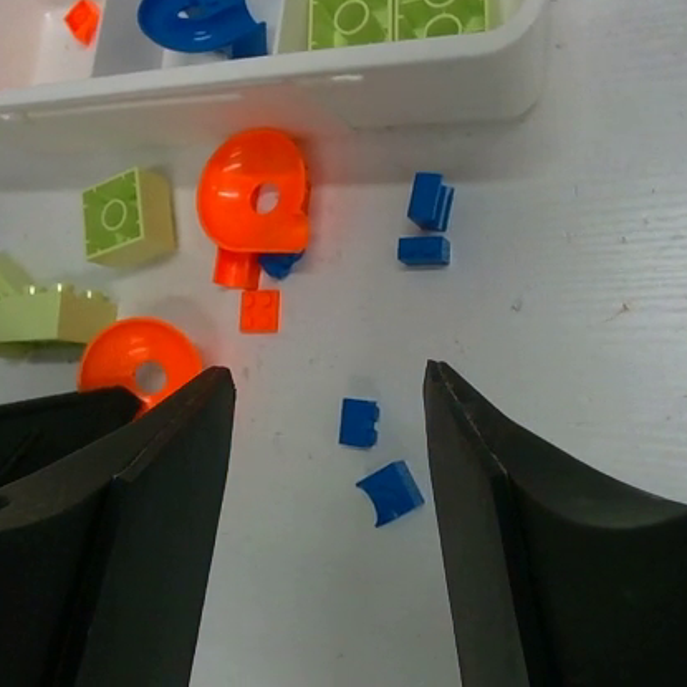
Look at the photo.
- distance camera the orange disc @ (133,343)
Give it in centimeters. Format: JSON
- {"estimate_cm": 26.5}
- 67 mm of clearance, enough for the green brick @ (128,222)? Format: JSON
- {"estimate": true}
